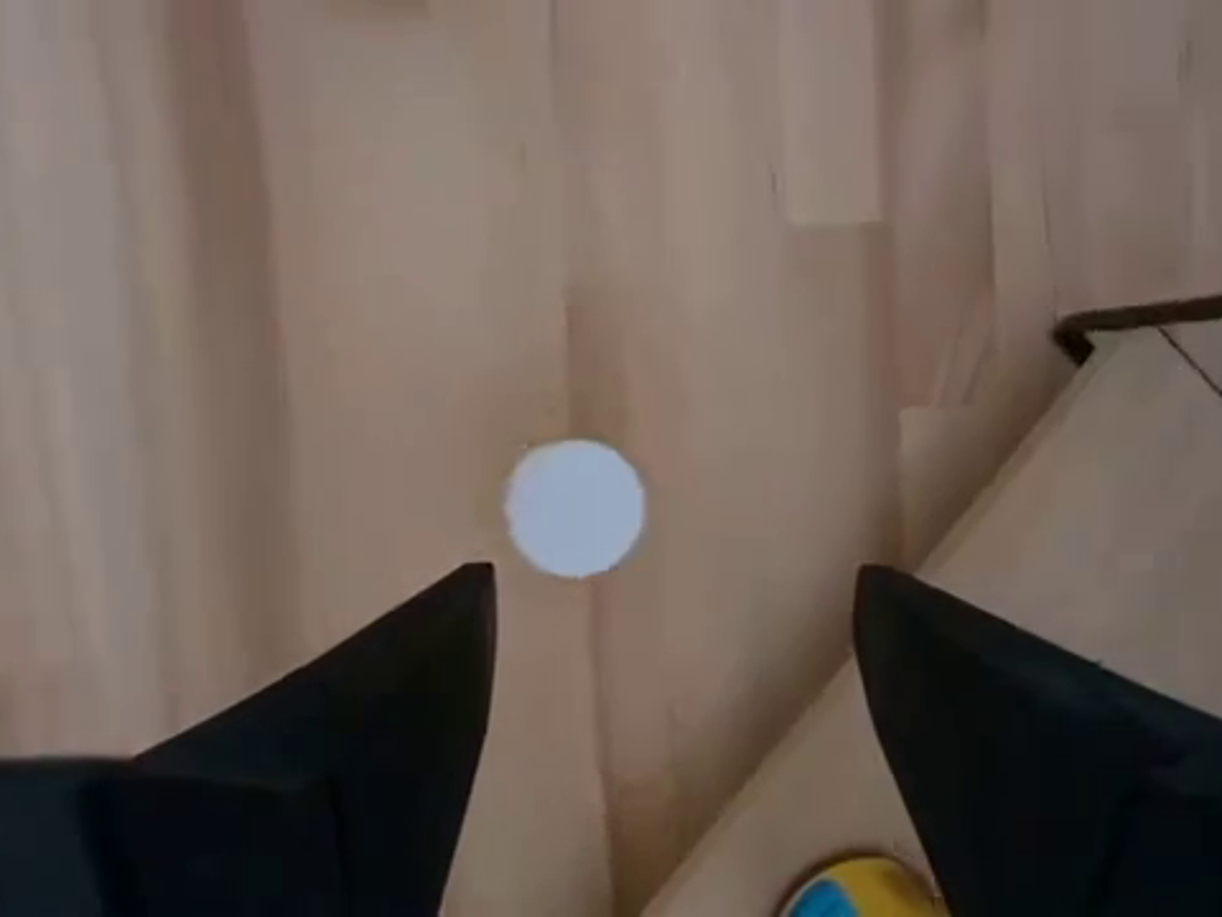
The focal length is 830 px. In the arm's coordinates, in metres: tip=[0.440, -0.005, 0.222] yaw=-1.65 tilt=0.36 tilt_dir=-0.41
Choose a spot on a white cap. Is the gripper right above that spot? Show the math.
White cap: at (576, 508)
Going straight down, the gripper lands at: (588, 522)
Error right in the picture ≈ -0.003 m
Error up in the picture ≈ 0.005 m
Picture right, in the arm's axes = (cos(yaw), sin(yaw)) = (cos(-1.65), sin(-1.65)) = (-0.079, -0.997)
Picture up, in the arm's axes = (-sin(yaw), cos(yaw)) = (0.997, -0.079)
Move = error right × picture right + error up × picture up = -0.003 × (-0.079, -0.997) + 0.005 × (0.997, -0.079) = (0.005, 0.003) m
New position = tip + move = (0.440, -0.005) + (0.005, 0.003) = (0.445, -0.002) m
Length of the move = √(0.005² + 0.003²) = 0.006 m
Lined up (within 0.02 m)? 0.006 < 0.02, so yes
